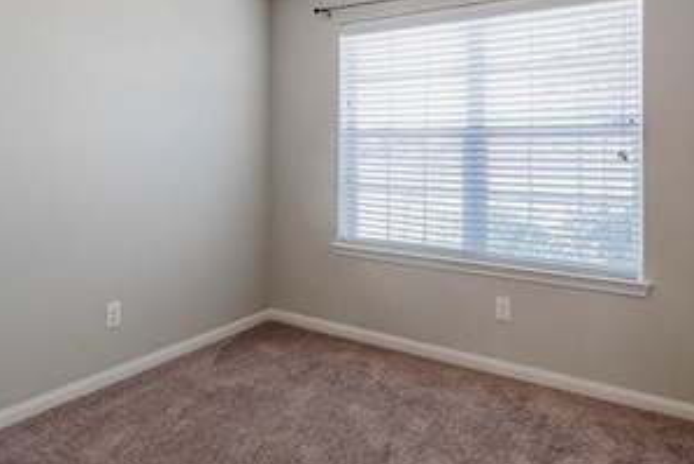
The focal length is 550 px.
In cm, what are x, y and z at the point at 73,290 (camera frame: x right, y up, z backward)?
(-132, -24, -281)

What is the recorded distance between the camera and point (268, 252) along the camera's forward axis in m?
3.93

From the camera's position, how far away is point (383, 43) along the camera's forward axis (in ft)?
10.7

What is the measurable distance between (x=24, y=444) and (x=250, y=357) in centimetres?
115

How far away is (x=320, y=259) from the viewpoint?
145 inches

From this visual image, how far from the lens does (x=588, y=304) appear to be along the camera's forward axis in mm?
2760

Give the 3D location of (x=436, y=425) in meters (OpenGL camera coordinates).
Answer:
(0.40, -0.81, -2.59)

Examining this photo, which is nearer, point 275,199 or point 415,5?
point 415,5

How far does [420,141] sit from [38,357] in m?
2.22

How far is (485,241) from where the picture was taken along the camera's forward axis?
120 inches

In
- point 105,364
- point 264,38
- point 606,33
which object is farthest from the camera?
point 264,38

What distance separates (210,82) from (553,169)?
6.80ft

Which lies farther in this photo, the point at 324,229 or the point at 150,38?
the point at 324,229

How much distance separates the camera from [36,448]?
2.45 meters

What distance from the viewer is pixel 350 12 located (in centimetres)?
332

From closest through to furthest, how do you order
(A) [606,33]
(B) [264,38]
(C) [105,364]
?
(A) [606,33]
(C) [105,364]
(B) [264,38]

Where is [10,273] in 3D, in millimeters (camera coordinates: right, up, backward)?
(-1487, -149, -2558)

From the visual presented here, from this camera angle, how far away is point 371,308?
3.51 meters

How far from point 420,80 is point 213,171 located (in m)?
1.40

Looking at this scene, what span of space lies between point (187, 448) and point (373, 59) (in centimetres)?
229

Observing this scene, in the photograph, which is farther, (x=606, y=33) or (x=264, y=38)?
(x=264, y=38)

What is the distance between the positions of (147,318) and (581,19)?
2787mm

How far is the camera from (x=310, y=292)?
12.4 ft
